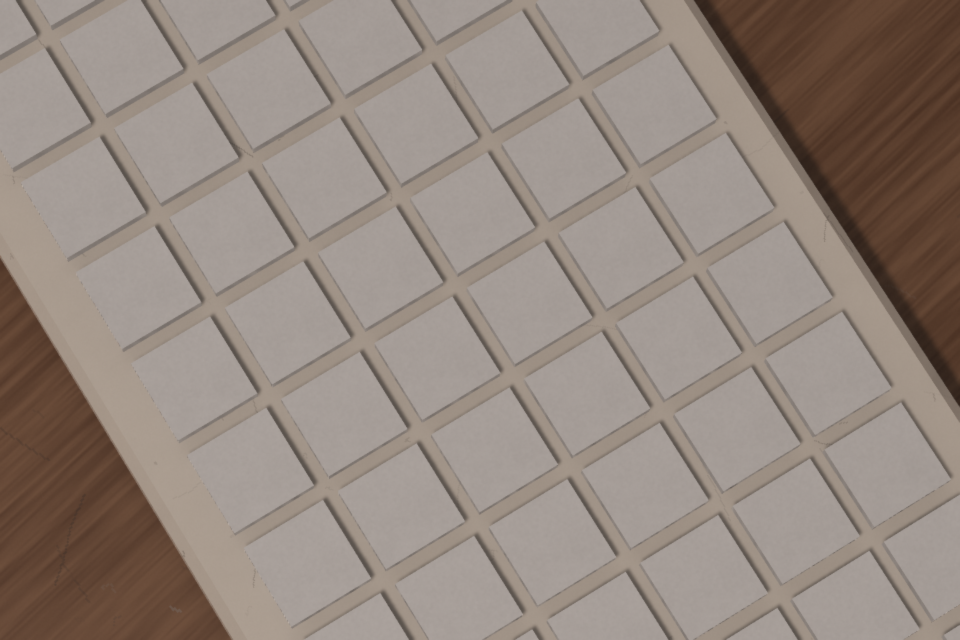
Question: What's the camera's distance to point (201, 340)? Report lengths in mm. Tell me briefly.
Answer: Relative to the camera, point (201, 340) sits at a depth of 613 millimetres.

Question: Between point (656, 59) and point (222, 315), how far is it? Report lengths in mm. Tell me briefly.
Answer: The actual distance between point (222, 315) and point (656, 59) is close to 90 millimetres.

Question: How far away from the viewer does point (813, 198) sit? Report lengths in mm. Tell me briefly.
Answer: The camera sees point (813, 198) at a depth of 624 millimetres.

